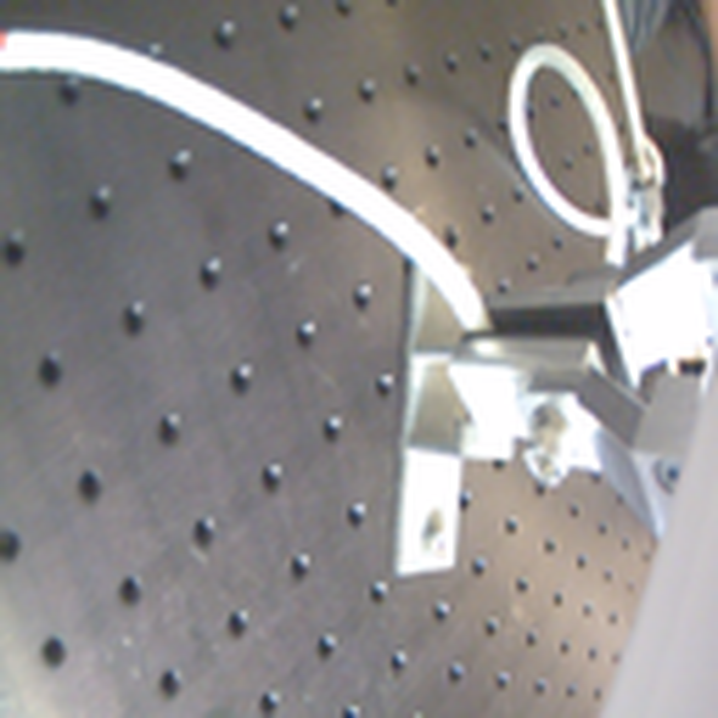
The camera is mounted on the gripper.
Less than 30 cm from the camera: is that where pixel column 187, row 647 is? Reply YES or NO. YES
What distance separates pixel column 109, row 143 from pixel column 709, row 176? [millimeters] Around 482 mm
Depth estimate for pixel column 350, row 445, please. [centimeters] Around 19.5 cm
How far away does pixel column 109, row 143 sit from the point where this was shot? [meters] Around 0.145 m
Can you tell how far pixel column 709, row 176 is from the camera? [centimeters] Around 44.2 cm
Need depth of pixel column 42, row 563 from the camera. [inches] Around 5.3 in
